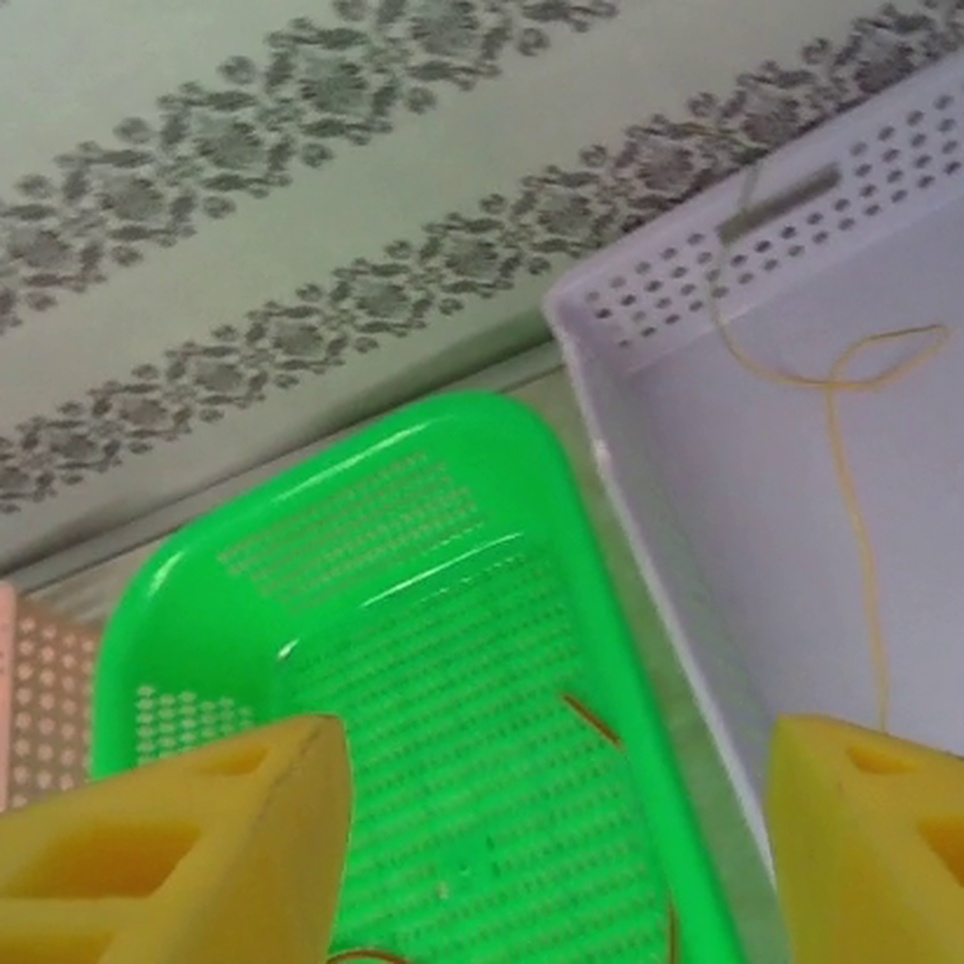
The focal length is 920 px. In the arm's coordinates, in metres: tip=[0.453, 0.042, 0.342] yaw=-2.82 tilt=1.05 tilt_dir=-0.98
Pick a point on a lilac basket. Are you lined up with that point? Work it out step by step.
Lilac basket: at (906, 157)
Where the gripper would land if it went straight down: (916, 901)
Gap right in the picture ~ 0.065 m
Gap up in the picture ~ 0.325 m
Picture right, in the arm's axes = (cos(yaw), sin(yaw)) = (cos(-2.82), sin(-2.82)) = (-0.949, -0.316)
Picture up, in the arm's axes = (-sin(yaw), cos(yaw)) = (0.316, -0.949)
Move = gap right * picture right + gap up * picture up = 0.065 * (-0.949, -0.316) + 0.325 * (0.316, -0.949) = (0.041, -0.329) m
New position = tip + move = (0.453, 0.042) + (0.041, -0.329) = (0.494, -0.287) m
Length of the move = sqrt(0.041**2 + (-0.329)**2) = 0.332 m
Lined up (within 0.02 m)? 0.332 >= 0.02, so no
